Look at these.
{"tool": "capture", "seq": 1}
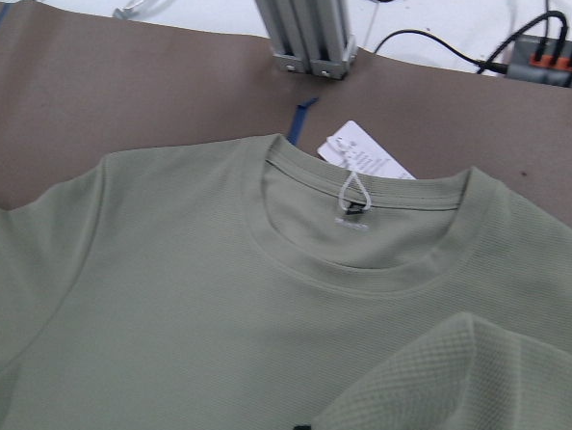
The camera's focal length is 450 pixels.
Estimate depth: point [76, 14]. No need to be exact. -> approximately 0.49 meters
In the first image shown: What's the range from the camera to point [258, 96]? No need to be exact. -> approximately 0.41 meters
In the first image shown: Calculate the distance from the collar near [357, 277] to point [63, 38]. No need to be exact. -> approximately 0.41 meters
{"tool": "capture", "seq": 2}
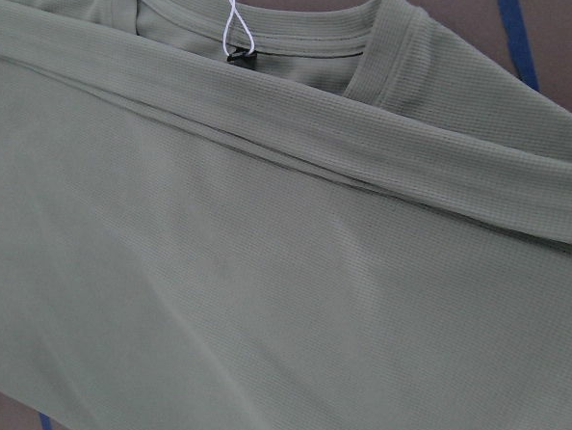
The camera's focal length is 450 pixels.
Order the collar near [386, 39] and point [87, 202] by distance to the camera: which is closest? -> the collar near [386, 39]
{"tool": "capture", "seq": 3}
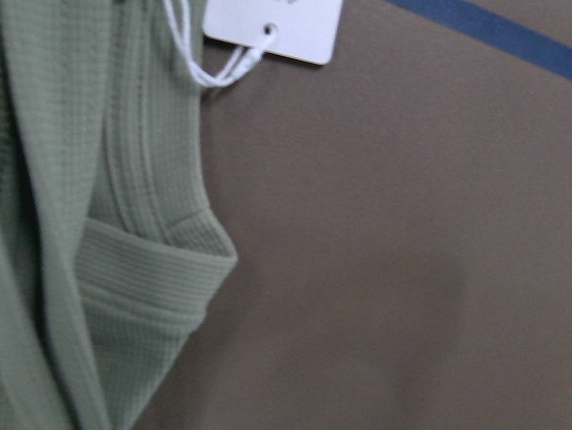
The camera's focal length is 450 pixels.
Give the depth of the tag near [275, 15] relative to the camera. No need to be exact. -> approximately 0.13 meters
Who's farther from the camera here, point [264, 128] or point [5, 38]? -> point [264, 128]
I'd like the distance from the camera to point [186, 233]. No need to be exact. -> approximately 0.13 meters
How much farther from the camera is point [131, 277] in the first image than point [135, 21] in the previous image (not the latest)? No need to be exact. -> 0.09 meters
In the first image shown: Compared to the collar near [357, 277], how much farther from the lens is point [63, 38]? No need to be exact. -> approximately 0.14 meters
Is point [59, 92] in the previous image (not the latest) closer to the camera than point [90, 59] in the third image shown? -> no
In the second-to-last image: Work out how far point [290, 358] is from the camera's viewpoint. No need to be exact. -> approximately 0.29 meters
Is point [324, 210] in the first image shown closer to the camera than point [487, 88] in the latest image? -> no
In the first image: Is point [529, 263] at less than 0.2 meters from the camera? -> no
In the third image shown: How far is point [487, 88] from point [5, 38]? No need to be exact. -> approximately 0.14 meters
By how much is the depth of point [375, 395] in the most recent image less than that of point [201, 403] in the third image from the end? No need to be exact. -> 0.18 meters
